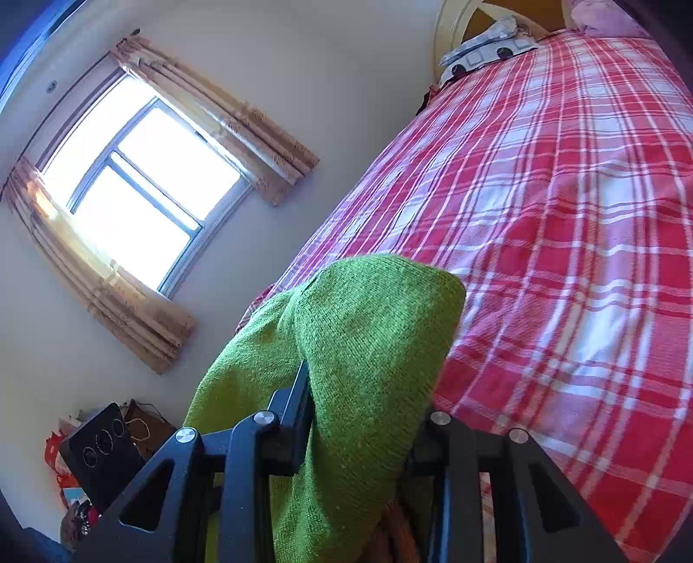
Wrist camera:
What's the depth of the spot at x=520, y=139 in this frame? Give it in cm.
Around 27.2 centimeters.
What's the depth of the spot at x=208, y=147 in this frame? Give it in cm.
Around 121.7 centimeters.
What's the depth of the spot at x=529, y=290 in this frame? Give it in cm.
Around 16.8 centimeters.
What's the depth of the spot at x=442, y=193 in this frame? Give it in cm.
Around 35.1 centimeters.
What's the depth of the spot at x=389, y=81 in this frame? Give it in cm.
Around 142.0 centimeters.
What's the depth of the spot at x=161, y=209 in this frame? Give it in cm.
Around 116.0 centimeters.
